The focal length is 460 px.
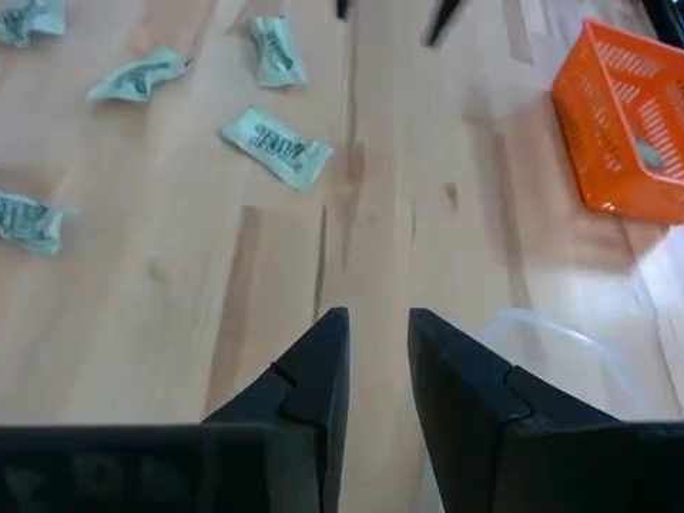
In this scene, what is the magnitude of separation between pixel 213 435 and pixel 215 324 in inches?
7.29

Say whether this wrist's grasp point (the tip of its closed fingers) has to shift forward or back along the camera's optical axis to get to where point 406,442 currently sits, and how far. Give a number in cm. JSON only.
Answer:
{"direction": "forward", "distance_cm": 10.6}

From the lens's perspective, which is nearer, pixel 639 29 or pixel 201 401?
pixel 201 401

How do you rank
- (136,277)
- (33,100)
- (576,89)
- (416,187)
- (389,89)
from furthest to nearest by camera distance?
(576,89) > (389,89) > (416,187) > (33,100) > (136,277)

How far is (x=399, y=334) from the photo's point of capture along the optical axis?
240mm

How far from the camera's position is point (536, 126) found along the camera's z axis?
0.36 metres

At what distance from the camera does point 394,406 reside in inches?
8.72

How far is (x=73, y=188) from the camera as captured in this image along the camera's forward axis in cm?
22.2

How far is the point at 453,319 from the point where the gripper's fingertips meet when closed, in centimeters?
15.5

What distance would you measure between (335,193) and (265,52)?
0.11 m

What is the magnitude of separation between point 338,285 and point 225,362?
2.71 inches

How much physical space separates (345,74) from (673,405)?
294 millimetres

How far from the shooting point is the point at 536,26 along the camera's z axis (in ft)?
1.42

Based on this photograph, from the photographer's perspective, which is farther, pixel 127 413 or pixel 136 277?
pixel 136 277

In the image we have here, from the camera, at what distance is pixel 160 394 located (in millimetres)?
193

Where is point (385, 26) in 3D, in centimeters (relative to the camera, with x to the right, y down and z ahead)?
(3.4, -17.9, 35.9)

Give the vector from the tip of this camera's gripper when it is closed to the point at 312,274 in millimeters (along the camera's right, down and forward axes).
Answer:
(-27, -9, 132)

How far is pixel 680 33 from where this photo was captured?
49.4 cm

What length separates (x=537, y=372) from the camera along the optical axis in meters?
0.26

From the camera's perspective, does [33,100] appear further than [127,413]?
Yes

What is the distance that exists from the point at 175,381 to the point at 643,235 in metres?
0.33

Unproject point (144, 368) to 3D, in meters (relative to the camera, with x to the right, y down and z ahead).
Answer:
(-0.083, 0.047, 0.196)

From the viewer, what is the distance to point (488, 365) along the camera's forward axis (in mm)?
78

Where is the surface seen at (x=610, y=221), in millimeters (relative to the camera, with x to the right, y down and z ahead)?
(196, -25, 334)

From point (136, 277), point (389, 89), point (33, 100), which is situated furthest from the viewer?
point (389, 89)

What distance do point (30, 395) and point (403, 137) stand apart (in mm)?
246

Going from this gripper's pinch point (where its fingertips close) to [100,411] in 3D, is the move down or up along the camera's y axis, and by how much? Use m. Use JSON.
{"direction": "down", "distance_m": 0.043}
